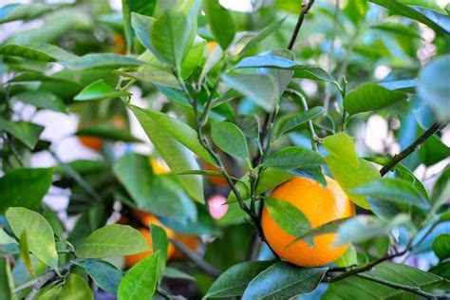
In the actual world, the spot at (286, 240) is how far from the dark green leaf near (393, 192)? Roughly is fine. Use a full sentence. Going straight from the spot at (286, 240) to the dark green leaf near (393, 192) covers 15 cm.
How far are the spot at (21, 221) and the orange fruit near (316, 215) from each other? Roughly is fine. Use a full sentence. Taking depth into account, the spot at (21, 221) and the orange fruit near (316, 215) are 24 cm apart.
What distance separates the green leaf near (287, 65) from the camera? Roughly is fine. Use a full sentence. In camera coordinates, the green leaf near (287, 65) has a depth of 74 cm.
